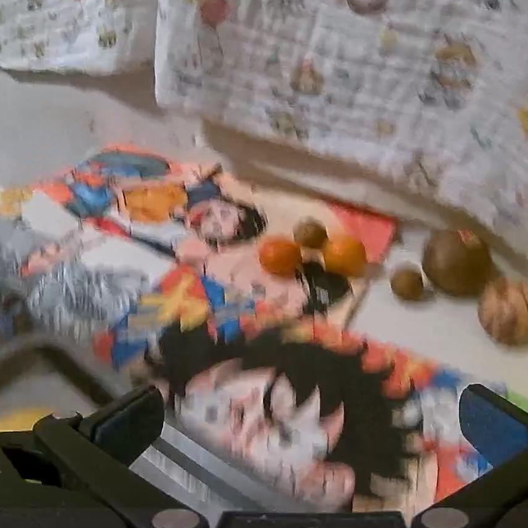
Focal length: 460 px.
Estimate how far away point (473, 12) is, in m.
0.293
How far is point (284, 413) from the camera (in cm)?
25.9
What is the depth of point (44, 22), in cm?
47.6
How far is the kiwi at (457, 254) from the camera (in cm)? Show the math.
Physical size ≈ 5.5 cm
Endpoints: (457, 230), (457, 296)
Size in the image = 296 - 230 = 66 px
Depth = focal length · physical size / size in the image = 460 · 5.5 / 66 = 38.3 cm
